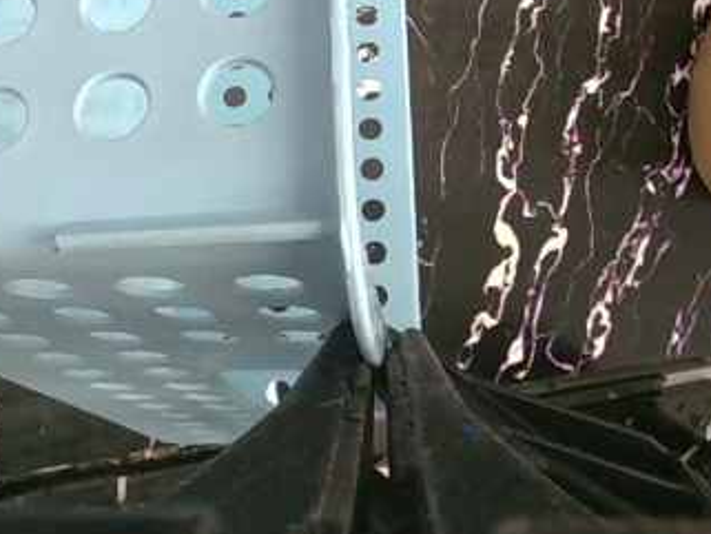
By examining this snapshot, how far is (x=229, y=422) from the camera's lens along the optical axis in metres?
0.250

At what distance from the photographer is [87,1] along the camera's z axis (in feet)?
0.448

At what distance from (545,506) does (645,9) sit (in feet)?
1.795

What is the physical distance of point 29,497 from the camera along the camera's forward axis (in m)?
0.461

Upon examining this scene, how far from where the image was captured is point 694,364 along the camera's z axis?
75.0cm

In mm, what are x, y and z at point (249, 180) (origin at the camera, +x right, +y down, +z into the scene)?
(-14, -11, 125)

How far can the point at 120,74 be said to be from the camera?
0.434ft

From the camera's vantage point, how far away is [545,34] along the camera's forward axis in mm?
534

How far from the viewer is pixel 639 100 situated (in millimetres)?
598

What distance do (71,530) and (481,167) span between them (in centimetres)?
52.0

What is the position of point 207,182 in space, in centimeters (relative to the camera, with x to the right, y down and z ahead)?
(-1.9, -1.1, 12.5)

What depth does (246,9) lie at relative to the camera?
13.1cm

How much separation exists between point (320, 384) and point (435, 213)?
42.8cm

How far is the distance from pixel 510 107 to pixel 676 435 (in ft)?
0.969

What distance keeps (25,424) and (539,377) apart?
0.337 meters

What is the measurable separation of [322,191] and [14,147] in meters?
0.044

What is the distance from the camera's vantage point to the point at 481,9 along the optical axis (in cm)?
50.2

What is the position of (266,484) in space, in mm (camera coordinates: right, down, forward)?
(-8, 19, 85)
